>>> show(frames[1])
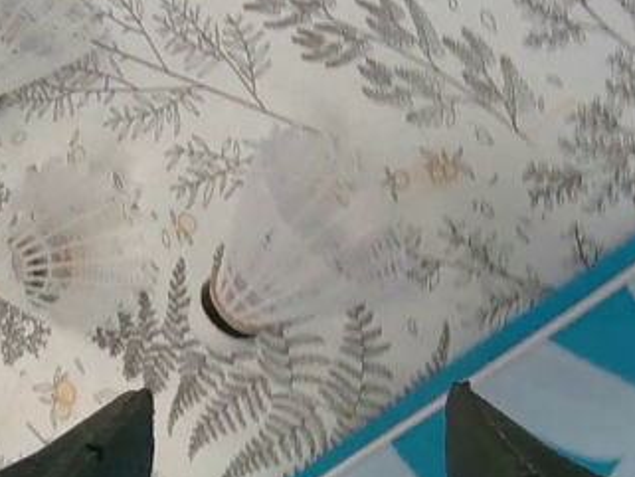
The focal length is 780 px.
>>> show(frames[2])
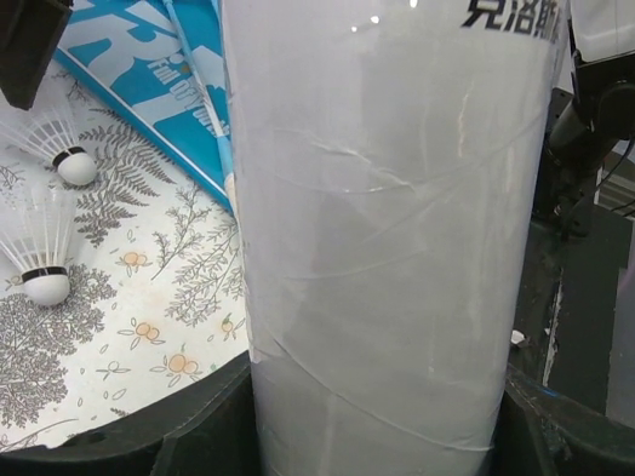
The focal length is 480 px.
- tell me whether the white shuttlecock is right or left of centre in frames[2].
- Left
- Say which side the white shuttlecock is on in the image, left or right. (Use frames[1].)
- Left
